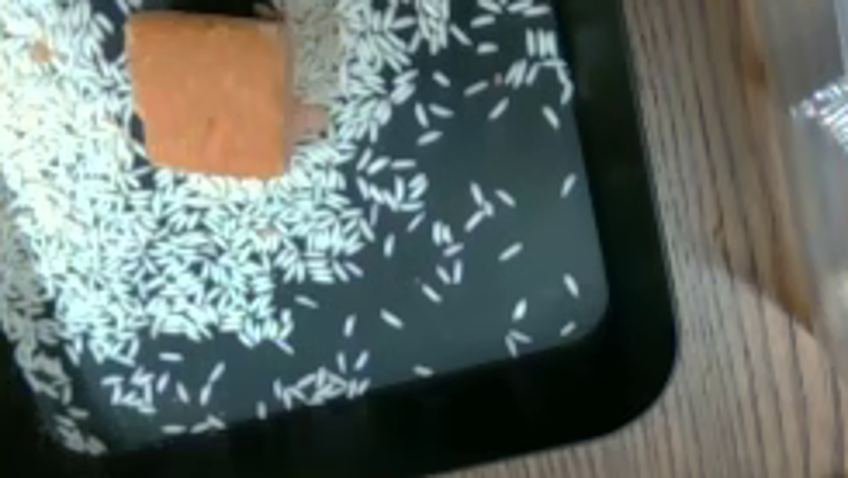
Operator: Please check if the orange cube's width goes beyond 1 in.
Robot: Yes
